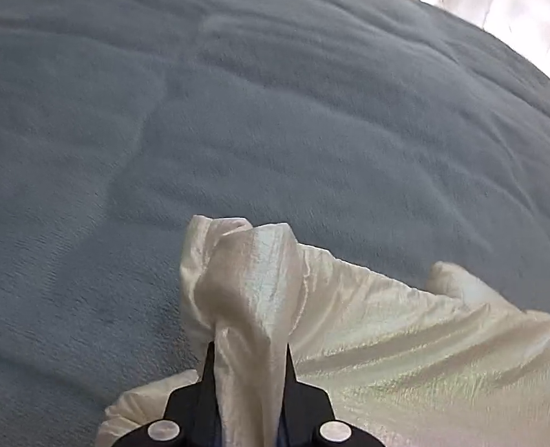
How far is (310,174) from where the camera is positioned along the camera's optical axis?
0.322m

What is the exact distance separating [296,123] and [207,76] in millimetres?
102

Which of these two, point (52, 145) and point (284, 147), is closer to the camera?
point (52, 145)

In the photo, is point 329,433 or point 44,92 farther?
point 44,92

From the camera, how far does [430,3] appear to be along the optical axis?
3.178 ft

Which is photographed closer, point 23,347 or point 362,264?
point 23,347

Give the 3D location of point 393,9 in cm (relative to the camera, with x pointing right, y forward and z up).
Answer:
(25.7, 73.8, 45.5)

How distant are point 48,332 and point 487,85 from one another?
738 mm

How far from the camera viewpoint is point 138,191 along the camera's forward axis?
0.266 metres

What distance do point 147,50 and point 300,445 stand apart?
405mm

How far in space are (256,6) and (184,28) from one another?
13.9 cm

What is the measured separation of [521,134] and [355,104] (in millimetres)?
314

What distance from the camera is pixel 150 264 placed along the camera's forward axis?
0.766 ft

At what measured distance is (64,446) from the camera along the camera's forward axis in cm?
15.1

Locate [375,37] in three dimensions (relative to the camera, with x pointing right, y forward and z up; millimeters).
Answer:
(155, 547, 282)

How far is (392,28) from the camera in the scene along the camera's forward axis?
25.06 inches

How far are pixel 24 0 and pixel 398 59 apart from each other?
51.9cm

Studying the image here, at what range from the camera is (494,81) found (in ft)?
2.146

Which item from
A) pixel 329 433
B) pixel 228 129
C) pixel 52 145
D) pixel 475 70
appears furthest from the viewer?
pixel 475 70

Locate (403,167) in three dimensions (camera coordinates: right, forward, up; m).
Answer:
(0.122, 0.365, 0.054)

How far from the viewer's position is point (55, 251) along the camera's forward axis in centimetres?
21.8

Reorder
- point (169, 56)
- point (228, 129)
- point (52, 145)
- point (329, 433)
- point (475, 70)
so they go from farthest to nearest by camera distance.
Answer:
point (475, 70)
point (169, 56)
point (228, 129)
point (52, 145)
point (329, 433)

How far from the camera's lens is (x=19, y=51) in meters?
0.328
